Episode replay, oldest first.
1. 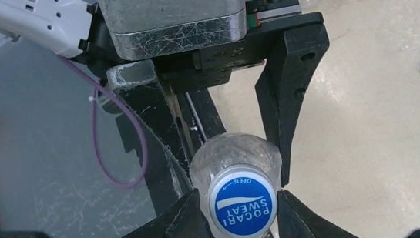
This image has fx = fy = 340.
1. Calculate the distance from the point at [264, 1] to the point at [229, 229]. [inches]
4.1
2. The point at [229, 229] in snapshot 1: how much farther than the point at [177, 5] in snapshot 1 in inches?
1.7
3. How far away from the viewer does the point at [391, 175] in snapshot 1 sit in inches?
14.9
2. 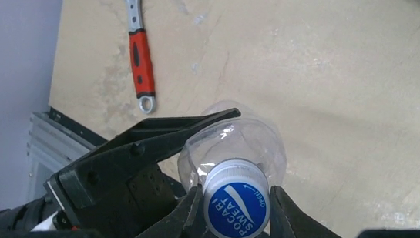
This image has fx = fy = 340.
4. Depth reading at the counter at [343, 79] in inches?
14.9
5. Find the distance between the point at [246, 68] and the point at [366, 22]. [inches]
6.3
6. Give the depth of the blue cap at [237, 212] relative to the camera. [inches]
5.0
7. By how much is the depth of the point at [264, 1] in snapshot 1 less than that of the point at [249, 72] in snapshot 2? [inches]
11.5
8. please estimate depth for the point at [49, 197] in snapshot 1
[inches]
24.0
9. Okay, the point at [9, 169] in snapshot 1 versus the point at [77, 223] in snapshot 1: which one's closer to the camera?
point at [77, 223] in snapshot 1
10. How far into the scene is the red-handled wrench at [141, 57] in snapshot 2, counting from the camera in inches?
21.2
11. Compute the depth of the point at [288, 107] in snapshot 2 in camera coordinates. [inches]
16.6
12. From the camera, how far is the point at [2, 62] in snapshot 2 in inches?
25.6
